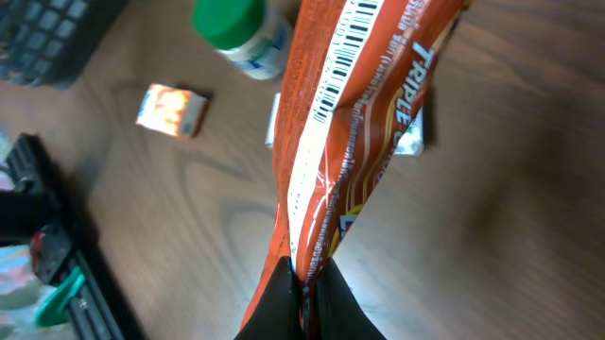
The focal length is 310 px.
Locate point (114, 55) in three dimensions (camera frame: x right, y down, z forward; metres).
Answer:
(-0.290, -0.178, 0.477)

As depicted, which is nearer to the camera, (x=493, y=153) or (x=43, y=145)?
(x=493, y=153)

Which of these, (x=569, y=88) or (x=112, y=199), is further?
(x=112, y=199)

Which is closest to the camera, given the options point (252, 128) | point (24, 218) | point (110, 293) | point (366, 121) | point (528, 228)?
point (366, 121)

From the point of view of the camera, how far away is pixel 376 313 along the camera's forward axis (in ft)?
0.734

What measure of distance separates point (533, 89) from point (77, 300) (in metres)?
0.489

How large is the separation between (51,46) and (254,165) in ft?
1.351

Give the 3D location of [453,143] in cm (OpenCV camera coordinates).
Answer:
(11.4, -1.9, 22.8)

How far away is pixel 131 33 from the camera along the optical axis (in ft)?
1.538

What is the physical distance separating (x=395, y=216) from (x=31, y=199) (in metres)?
0.460

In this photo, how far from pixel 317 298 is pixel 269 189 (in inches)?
8.53

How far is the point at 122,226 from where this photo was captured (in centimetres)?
37.5

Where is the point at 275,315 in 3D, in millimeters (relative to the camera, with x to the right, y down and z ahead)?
(-5, 30, 63)

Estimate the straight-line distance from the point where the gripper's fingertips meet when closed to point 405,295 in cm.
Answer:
15.5

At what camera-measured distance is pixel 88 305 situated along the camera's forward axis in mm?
341

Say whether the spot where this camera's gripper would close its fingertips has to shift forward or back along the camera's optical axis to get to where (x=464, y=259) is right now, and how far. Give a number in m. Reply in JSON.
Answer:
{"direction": "forward", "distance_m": 0.112}

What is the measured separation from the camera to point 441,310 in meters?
0.206

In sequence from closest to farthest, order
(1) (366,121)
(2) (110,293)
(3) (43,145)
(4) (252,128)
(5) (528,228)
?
(1) (366,121) → (5) (528,228) → (4) (252,128) → (2) (110,293) → (3) (43,145)

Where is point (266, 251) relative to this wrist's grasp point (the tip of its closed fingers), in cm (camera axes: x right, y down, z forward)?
(-3.0, 4.0, 18.1)

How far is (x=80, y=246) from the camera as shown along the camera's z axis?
380mm

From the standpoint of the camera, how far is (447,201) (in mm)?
220

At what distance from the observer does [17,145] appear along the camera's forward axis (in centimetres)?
51.1

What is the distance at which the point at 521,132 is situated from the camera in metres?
0.209

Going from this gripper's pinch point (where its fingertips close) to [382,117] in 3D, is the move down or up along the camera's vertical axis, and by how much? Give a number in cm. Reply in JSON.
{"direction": "up", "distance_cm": 4.7}

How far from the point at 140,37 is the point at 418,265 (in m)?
0.481

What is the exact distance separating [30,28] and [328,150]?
56.4 cm

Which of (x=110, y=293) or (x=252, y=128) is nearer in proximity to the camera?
(x=252, y=128)
